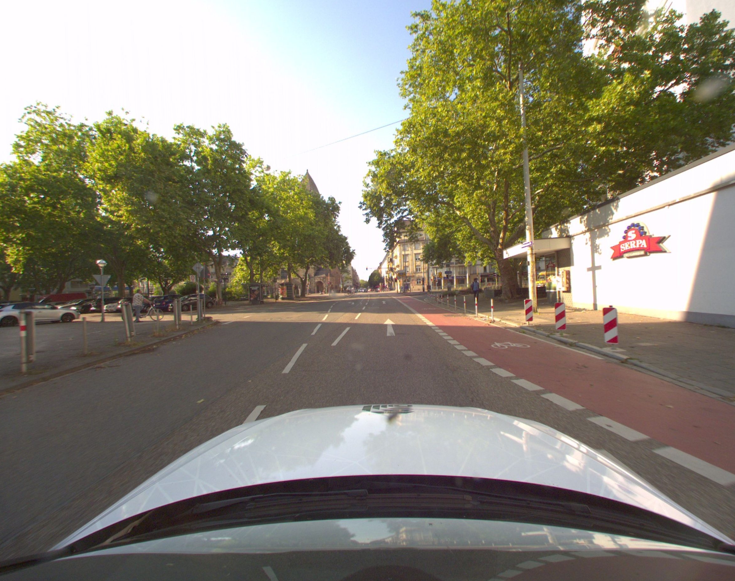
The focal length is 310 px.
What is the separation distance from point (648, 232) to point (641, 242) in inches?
14.8

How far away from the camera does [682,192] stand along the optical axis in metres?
8.31

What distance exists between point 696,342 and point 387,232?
23109 mm

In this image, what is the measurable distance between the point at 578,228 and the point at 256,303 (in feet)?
105

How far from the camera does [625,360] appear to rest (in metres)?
5.56

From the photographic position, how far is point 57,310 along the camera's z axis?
2121 cm

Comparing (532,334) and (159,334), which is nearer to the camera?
(532,334)

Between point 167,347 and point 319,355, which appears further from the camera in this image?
point 167,347

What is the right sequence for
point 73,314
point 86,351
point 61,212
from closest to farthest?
point 86,351 < point 73,314 < point 61,212

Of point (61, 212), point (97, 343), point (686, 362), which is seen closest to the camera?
point (686, 362)

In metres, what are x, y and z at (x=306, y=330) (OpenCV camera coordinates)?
(-2.11, 1.38, 10.99)

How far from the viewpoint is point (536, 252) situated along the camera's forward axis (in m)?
16.7

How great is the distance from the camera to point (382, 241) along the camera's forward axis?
28229 mm

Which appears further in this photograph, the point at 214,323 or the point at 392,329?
the point at 214,323

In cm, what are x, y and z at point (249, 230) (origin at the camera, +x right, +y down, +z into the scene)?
(-1249, -637, 3350)

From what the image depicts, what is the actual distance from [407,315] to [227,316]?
36.6 feet

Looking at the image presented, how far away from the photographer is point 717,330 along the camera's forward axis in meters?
7.07

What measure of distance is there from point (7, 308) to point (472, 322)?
26.6m

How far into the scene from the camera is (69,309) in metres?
21.7

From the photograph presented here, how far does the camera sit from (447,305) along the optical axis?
22219 millimetres

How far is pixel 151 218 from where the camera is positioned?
2356 cm

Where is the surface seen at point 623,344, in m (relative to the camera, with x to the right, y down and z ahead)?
(5.76, 1.20, 6.58)

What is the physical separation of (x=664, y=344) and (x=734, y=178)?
4.56m
